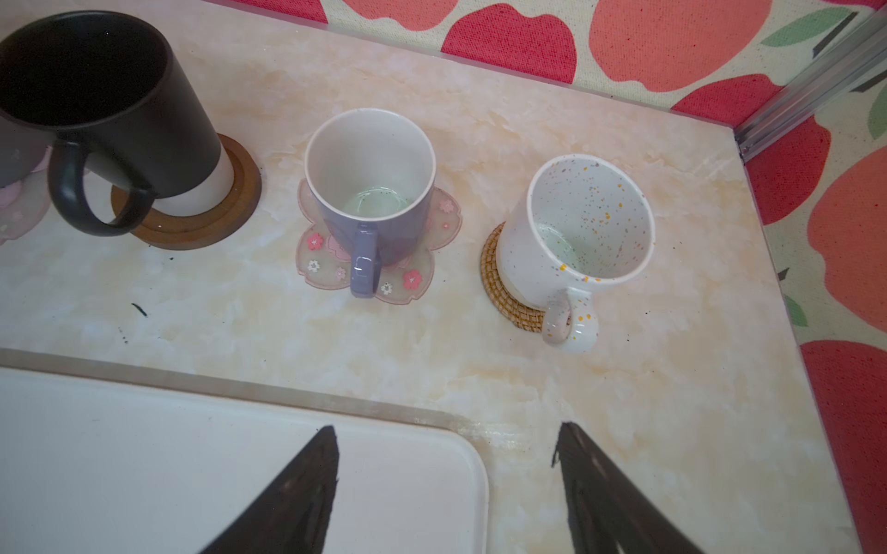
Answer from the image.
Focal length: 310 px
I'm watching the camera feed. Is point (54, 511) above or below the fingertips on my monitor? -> below
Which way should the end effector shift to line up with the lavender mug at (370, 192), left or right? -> left
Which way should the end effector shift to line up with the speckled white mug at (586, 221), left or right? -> right
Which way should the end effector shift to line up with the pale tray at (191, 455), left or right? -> left
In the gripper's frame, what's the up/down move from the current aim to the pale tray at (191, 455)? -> down: 11 centimetres
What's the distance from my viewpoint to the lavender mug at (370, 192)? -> 30 centimetres
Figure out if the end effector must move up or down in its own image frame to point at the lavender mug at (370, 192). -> up
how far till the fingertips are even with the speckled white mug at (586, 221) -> 19 centimetres
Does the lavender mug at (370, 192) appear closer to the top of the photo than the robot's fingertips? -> yes
